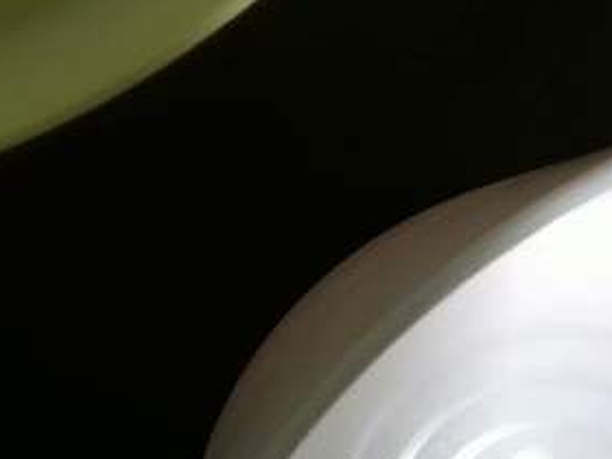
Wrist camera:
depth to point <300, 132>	9 centimeters
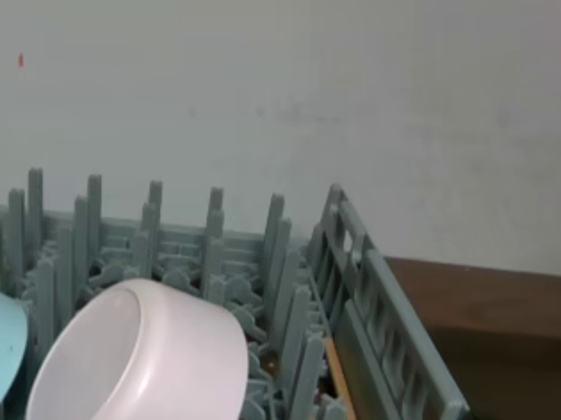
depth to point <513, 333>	52 centimeters
